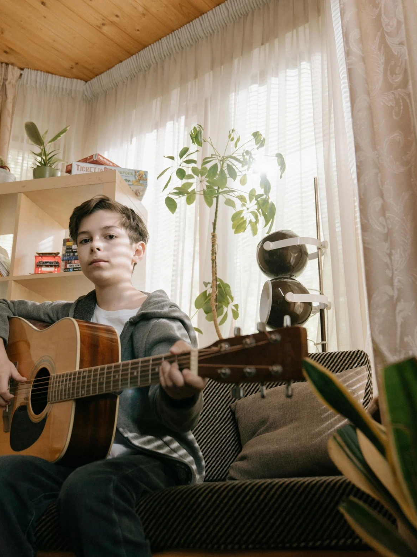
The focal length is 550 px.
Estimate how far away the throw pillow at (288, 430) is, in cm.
132.0
